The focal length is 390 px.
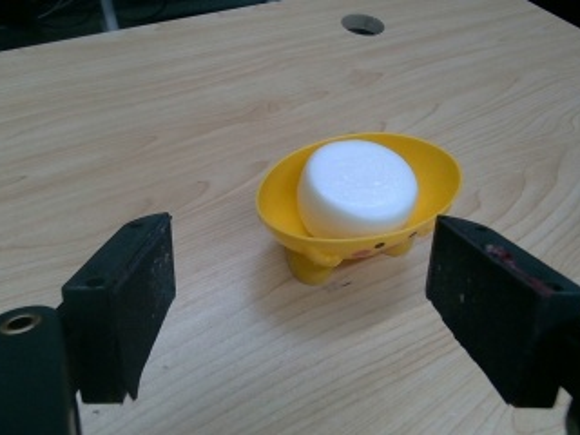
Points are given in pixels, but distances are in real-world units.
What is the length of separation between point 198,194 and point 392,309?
15.0 cm

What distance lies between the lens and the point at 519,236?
0.945 ft

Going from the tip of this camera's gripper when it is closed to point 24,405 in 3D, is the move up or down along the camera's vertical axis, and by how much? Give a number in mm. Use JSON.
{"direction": "down", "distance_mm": 17}

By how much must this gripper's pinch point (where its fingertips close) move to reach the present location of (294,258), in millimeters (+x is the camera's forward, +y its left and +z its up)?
(129, 0, -19)

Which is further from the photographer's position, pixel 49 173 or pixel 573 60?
pixel 573 60

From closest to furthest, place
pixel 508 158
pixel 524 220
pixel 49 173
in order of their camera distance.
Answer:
pixel 49 173, pixel 524 220, pixel 508 158

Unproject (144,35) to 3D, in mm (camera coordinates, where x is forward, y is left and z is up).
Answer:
(396, 152, 190)

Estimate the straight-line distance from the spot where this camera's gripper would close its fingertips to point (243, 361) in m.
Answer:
0.126

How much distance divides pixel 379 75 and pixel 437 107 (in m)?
0.066

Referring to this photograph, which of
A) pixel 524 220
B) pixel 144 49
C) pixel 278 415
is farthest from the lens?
pixel 144 49

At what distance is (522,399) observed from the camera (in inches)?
2.95

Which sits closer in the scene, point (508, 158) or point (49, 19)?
point (508, 158)

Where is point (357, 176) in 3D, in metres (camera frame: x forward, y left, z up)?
(0.218, -0.037, 0.022)

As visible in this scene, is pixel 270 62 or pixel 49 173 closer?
pixel 49 173

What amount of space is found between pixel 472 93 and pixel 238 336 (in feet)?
1.075

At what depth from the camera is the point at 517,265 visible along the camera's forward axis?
0.078m

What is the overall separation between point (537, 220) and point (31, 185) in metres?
0.366

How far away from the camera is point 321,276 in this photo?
0.241 meters

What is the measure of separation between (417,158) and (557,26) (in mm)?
407

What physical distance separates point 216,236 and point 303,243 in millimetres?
78

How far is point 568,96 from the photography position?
408 mm

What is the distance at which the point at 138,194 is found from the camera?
27.1 centimetres

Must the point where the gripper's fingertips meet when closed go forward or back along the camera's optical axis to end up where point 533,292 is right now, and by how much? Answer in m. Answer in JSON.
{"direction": "back", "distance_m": 0.043}

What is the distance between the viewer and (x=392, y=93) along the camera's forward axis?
1.243 feet

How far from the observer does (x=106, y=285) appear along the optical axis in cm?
6.5

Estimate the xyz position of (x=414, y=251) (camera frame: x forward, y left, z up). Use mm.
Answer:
(270, -83, -23)

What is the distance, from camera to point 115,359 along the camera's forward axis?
67 mm
